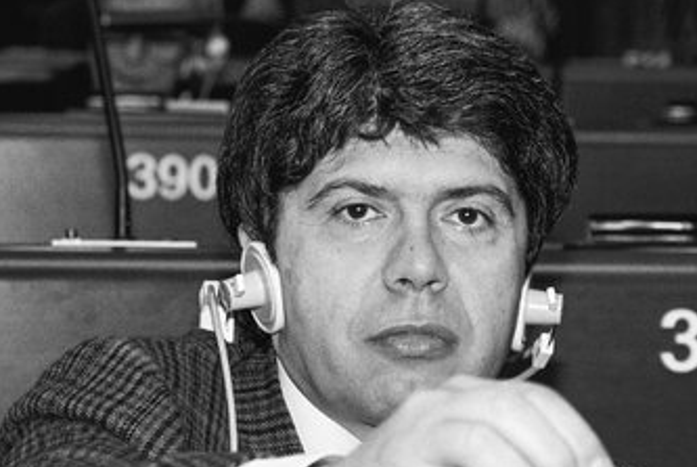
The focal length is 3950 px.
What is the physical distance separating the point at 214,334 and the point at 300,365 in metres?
0.10

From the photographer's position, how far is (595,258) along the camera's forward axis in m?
3.82

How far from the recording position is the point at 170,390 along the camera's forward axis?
279cm

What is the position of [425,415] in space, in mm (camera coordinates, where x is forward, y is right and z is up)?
(1774, 35, -82)

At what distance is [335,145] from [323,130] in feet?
0.05

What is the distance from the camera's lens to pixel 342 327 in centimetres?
270

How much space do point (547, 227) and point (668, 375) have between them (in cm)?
83

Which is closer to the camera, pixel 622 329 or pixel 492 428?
pixel 492 428

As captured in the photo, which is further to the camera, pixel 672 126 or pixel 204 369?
pixel 672 126

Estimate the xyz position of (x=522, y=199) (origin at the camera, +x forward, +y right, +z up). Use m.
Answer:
(2.81, 0.12, 0.02)

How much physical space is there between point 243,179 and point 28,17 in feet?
22.7

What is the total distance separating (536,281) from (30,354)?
481 mm

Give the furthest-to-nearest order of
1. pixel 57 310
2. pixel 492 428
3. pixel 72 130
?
pixel 72 130 → pixel 57 310 → pixel 492 428

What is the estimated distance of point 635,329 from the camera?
374 centimetres

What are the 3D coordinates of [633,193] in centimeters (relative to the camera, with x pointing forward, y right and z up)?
(584, 42, 6)

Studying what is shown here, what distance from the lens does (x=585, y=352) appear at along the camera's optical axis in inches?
146

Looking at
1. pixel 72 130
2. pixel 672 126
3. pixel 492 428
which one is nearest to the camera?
pixel 492 428

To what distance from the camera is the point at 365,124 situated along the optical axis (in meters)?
2.73

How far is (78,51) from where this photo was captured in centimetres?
839

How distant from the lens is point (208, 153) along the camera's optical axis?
5416 millimetres

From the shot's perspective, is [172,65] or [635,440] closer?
[635,440]

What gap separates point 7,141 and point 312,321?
253cm

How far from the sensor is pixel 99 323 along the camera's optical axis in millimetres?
3589
